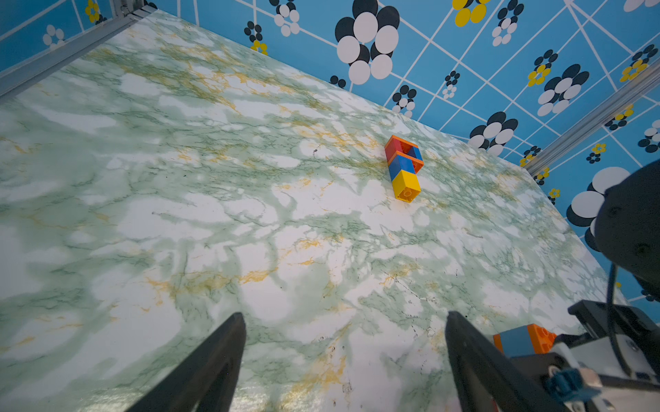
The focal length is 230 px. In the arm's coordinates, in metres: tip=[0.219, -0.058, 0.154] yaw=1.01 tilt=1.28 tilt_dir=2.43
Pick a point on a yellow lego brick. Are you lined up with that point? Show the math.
Yellow lego brick: at (406, 187)
Going straight down, the gripper lands at: (266, 379)
Error right in the image ≈ 0.172 m
Error up in the image ≈ 0.246 m
Image right, in the arm's axes = (cos(yaw), sin(yaw)) = (cos(1.01), sin(1.01)) = (0.532, 0.847)
Image up, in the arm's axes = (-sin(yaw), cos(yaw)) = (-0.847, 0.532)
Move = error right * image right + error up * image up = 0.172 * (0.532, 0.847) + 0.246 * (-0.847, 0.532) = (-0.117, 0.277) m
New position = tip + move = (0.219, -0.058) + (-0.117, 0.277) = (0.102, 0.219) m
Length of the move = sqrt((-0.117)^2 + 0.277^2) = 0.301 m
Lined up (within 0.02 m)? 0.301 >= 0.02, so no
